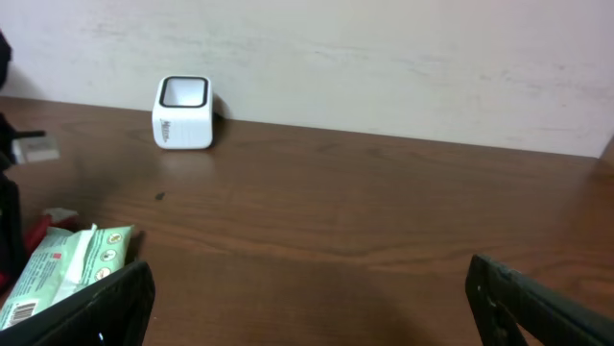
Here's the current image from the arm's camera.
TCP lateral offset to the green packet	0.20 meters to the left
forward gripper travel left to the green packet	0.14 meters
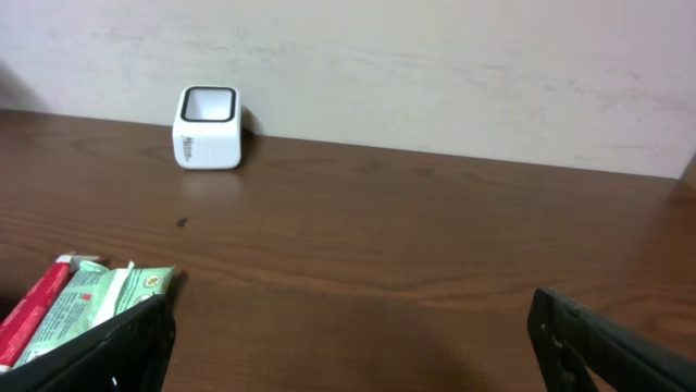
TCP lateral offset to the green packet	0.19 meters to the left
forward gripper travel left to the green packet	0.14 meters
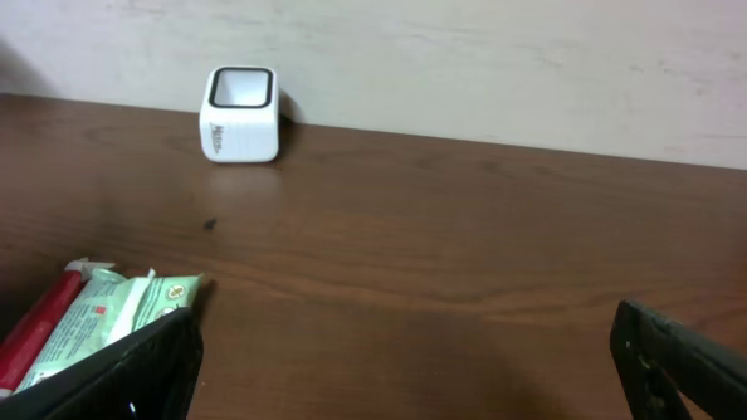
TCP lateral offset to the green packet near <118, 304>	0.19 meters to the left
forward gripper travel left to the green packet near <118, 304>	0.14 meters
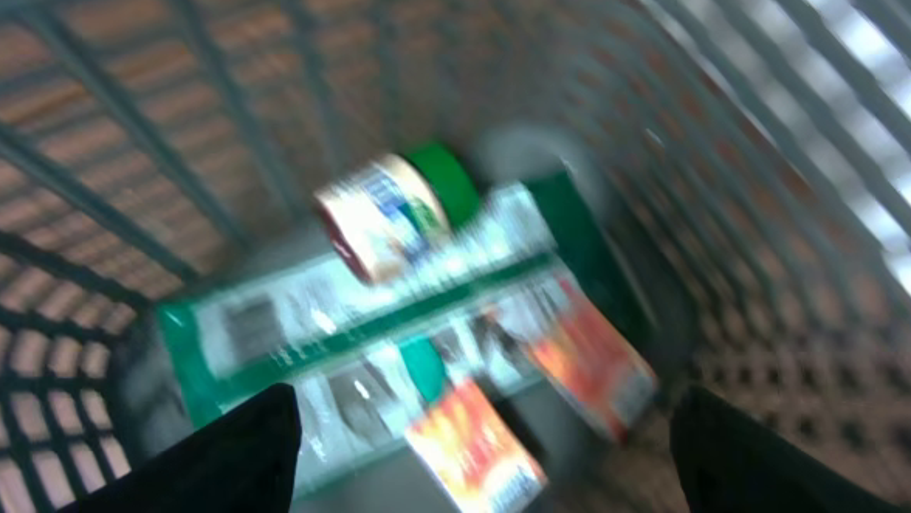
forward gripper travel left to the red stick packet near <484, 467>	0.14 meters
